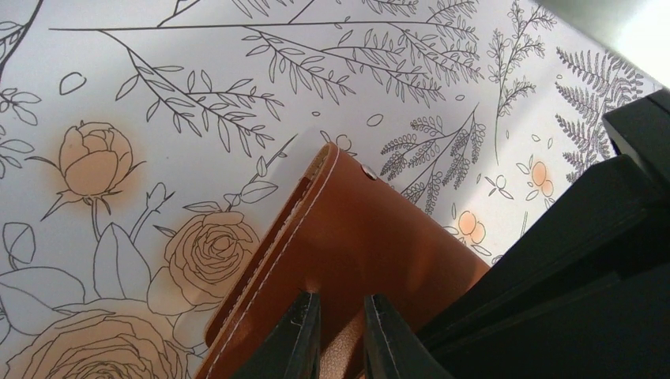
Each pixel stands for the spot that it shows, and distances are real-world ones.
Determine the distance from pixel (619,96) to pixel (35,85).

I'd say 11.3 inches.

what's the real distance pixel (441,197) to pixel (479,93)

It's about 2.1 inches.

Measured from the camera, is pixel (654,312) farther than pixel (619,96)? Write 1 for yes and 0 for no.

0

